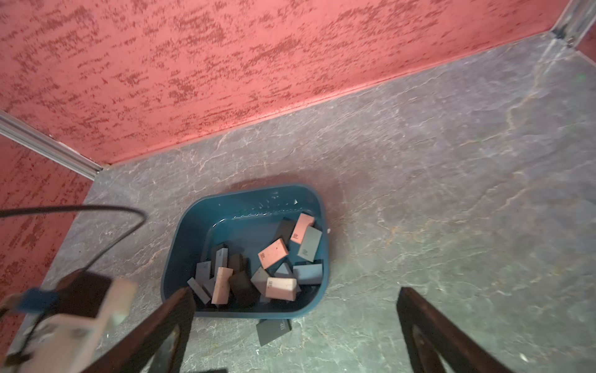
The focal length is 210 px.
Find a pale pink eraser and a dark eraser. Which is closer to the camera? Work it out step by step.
Pale pink eraser: pixel (276, 251), depth: about 31.9 cm
Dark eraser: pixel (272, 329), depth: about 28.2 cm
Compare the depths: 28.2 < 31.9
Answer: dark eraser
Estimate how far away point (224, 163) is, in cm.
47.8
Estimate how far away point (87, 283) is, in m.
0.157
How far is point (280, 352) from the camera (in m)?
0.275
